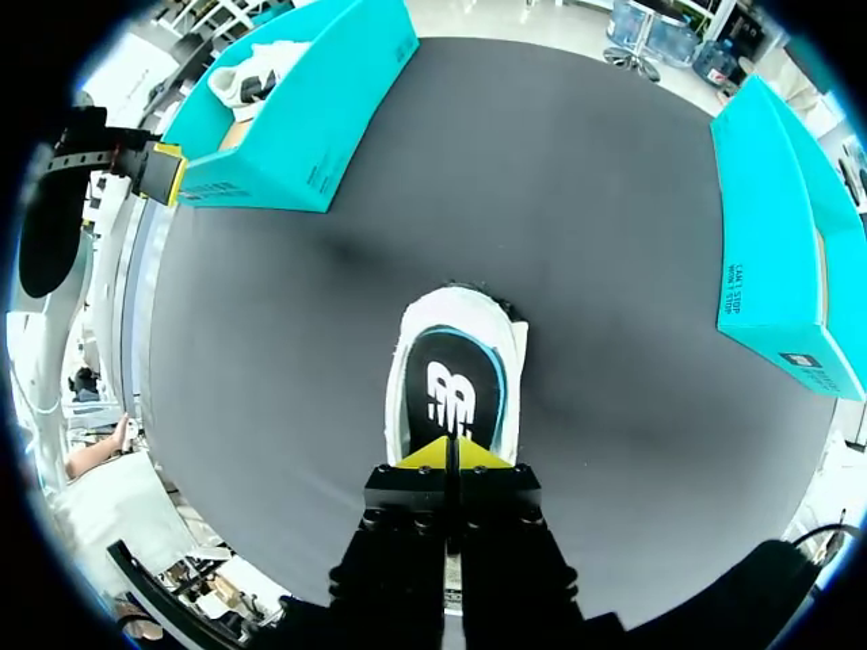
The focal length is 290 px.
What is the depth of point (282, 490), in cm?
28.1
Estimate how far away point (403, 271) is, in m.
0.250
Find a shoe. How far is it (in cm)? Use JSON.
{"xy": [458, 355], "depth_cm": 15.0}
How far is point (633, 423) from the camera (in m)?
0.219
